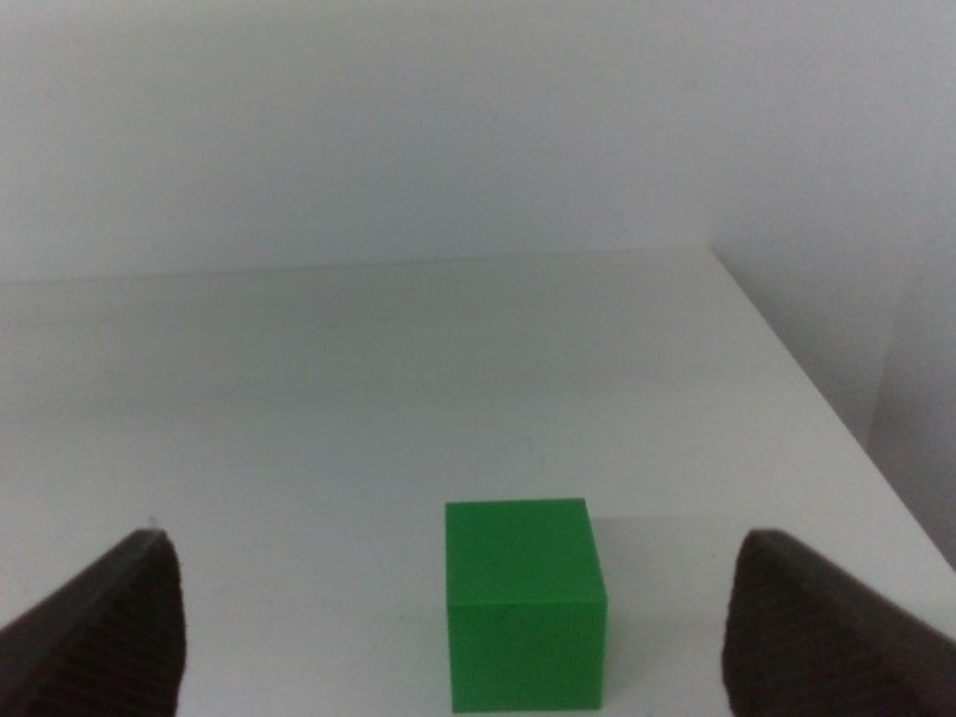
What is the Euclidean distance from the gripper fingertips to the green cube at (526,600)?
approx 17.6 centimetres
